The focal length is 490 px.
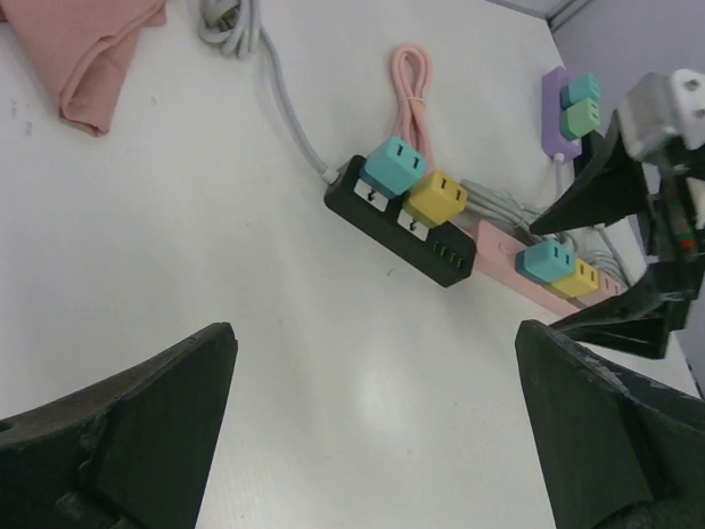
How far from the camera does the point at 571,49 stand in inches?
34.55

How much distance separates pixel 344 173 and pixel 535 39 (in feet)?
1.791

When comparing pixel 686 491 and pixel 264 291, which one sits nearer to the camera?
pixel 686 491

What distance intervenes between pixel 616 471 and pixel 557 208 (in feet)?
1.023

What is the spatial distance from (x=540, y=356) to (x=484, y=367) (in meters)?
0.383

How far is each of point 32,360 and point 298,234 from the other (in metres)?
0.208

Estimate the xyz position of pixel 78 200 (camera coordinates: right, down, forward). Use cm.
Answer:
(-18.4, -4.3, 34.1)

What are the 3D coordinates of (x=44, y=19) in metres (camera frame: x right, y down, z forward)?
(-0.206, -0.164, 0.341)

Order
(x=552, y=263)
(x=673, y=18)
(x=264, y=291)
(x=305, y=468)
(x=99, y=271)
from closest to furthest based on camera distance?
(x=99, y=271) < (x=305, y=468) < (x=264, y=291) < (x=552, y=263) < (x=673, y=18)

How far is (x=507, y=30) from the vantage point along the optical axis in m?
0.742

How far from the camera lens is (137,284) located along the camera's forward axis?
0.343 m

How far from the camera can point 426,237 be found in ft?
1.509

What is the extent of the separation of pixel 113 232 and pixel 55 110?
9.6 centimetres

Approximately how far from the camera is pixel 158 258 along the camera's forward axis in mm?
356

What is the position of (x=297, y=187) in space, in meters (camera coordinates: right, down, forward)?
(-0.048, -0.068, 0.439)

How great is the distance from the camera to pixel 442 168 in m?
0.553

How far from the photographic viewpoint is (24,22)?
1.105 ft

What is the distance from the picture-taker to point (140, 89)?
0.392 meters

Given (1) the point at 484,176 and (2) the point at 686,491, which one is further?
(1) the point at 484,176

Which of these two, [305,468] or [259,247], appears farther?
[259,247]

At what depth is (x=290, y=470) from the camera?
1.166 feet

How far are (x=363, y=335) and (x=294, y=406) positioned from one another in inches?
3.44

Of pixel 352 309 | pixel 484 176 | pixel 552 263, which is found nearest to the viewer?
pixel 352 309
